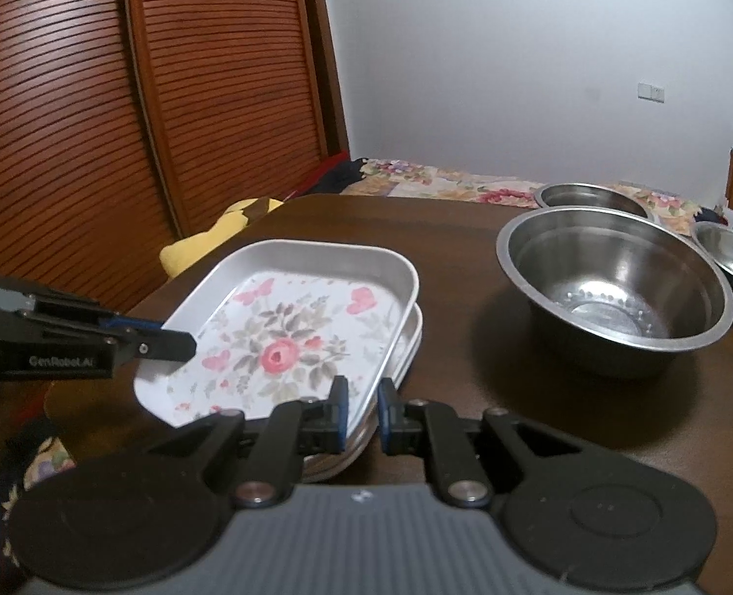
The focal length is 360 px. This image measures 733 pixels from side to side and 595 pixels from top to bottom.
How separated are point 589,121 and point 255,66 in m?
1.736

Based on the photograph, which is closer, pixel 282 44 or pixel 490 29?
pixel 282 44

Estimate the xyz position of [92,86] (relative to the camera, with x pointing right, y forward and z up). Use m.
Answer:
(-0.629, 0.545, 0.489)

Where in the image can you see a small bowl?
(726, 253)

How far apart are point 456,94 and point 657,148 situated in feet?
4.104

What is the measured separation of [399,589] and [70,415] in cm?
31.7

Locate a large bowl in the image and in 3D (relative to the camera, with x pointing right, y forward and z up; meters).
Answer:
[616,292], at (0.200, 0.242, 0.004)

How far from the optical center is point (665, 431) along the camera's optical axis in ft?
0.483

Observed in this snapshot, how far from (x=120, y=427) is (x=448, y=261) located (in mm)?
312

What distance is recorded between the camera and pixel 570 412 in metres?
0.178

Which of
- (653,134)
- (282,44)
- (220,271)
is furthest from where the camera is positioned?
(653,134)

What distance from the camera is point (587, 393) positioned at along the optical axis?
186 millimetres

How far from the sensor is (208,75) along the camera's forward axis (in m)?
0.810

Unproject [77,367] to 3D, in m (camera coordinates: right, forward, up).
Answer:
(-0.140, 0.132, -0.033)

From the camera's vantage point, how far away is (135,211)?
759 mm

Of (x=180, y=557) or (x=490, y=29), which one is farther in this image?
(x=490, y=29)

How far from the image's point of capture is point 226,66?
85.4 cm

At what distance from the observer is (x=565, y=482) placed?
0.174 feet

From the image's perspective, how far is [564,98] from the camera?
1.574 m
